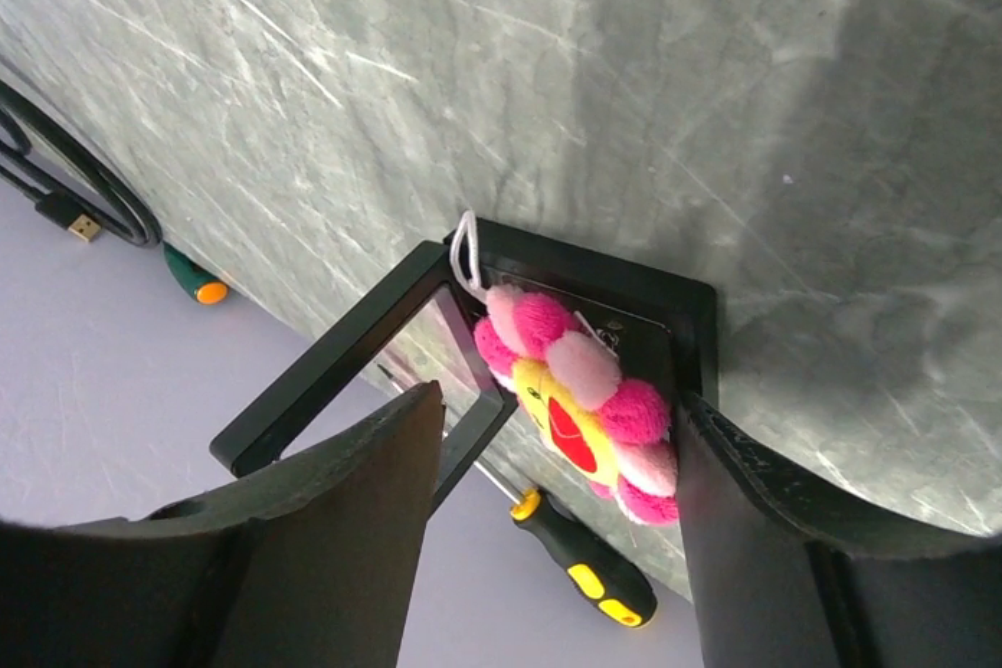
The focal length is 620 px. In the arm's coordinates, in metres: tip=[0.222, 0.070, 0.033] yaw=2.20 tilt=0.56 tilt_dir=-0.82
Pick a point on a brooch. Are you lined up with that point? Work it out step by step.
Brooch: at (586, 416)
Going straight down, the gripper lands at: (555, 399)
Offset right in the image ≈ 0.012 m
Offset up in the image ≈ 0.010 m (measured parallel to the ground, though from here the point appears below the landing spot)
Image right, in the arm's axes = (cos(yaw), sin(yaw)) = (cos(2.20), sin(2.20)) = (-0.589, 0.808)
Image up, in the arm's axes = (-sin(yaw), cos(yaw)) = (-0.808, -0.589)
Move = offset right × image right + offset up × image up = 0.012 × (-0.589, 0.808) + 0.010 × (-0.808, -0.589) = (-0.015, 0.004) m
Goal = tip + move = (0.222, 0.070) + (-0.015, 0.004) = (0.207, 0.074) m
Length of the move = √((-0.015)² + 0.004²) = 0.016 m
Lined up (within 0.02 m)? 0.016 < 0.02, so yes
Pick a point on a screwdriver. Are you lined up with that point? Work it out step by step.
Screwdriver: at (586, 566)
Going straight down, the gripper lands at: (555, 399)
Offset right in the image ≈ 0.003 m
Offset up in the image ≈ -0.189 m
Image right, in the arm's axes = (cos(yaw), sin(yaw)) = (cos(2.20), sin(2.20)) = (-0.589, 0.808)
Image up, in the arm's axes = (-sin(yaw), cos(yaw)) = (-0.808, -0.589)
Move = offset right × image right + offset up × image up = 0.003 × (-0.589, 0.808) + (-0.189) × (-0.808, -0.589) = (0.151, 0.114) m
Goal = tip + move = (0.222, 0.070) + (0.151, 0.114) = (0.373, 0.184) m
Length of the move = √(0.151² + 0.114²) = 0.189 m
Lined up (within 0.02 m)? 0.189 ≥ 0.02, so no
